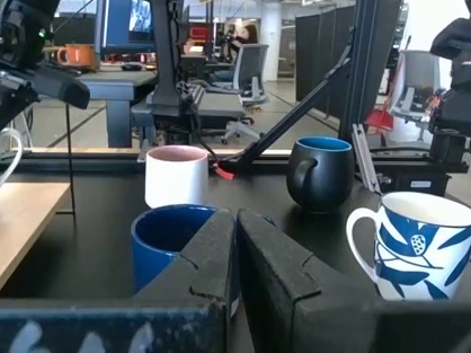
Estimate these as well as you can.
To line up with the blue-and-white leaf-print mug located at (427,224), the gripper should sidestep right.
To bring the handle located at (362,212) to the horizontal middle of the image, push it to the left.
